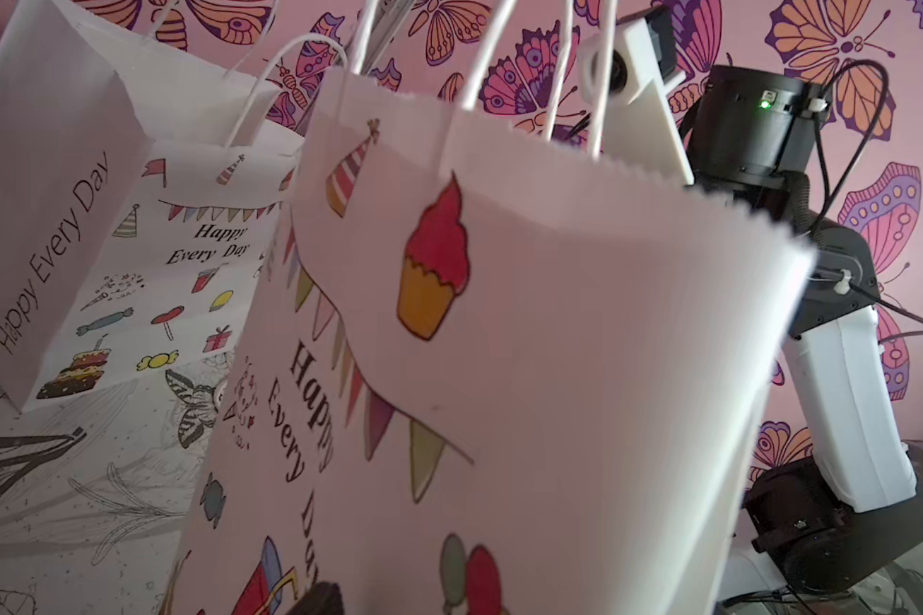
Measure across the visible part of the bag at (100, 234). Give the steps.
Real size ≈ 29.3 cm
Edges: (37, 405), (171, 48)
Size in the image = sqrt((171 - 37)^2 + (405 - 48)^2) = 381 px
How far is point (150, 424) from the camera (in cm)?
45.7
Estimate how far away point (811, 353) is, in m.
0.334
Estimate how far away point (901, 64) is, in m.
0.570
